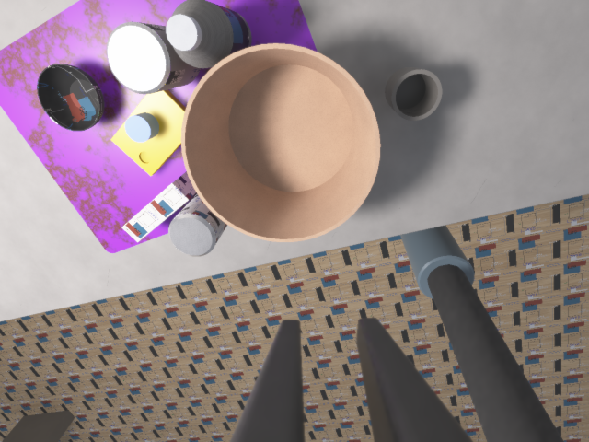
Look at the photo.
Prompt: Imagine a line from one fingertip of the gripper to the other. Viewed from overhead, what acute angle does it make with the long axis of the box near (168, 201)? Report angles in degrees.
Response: 38

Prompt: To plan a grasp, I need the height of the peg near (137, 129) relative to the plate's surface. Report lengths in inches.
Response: 1

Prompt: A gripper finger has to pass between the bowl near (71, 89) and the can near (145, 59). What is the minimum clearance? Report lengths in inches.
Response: 3

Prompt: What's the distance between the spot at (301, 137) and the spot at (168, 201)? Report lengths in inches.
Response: 8

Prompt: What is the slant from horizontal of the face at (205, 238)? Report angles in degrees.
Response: 0

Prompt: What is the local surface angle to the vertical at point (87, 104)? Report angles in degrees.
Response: 90

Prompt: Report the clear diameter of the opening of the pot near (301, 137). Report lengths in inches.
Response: 9

